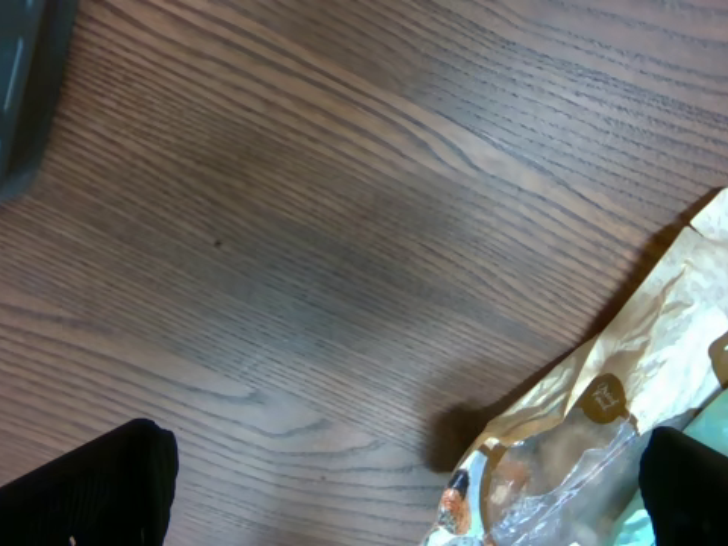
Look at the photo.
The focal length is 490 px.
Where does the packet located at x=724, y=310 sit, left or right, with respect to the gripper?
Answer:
Easy: right.
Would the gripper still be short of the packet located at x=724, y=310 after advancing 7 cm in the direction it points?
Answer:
Yep.
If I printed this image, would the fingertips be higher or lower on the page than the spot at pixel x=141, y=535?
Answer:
The fingertips are higher in the image.
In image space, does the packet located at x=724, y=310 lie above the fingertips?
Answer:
Yep.
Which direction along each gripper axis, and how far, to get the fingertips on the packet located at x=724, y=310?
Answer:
Move 14.5 cm to the right, 3.9 cm down and 11.9 cm forward.
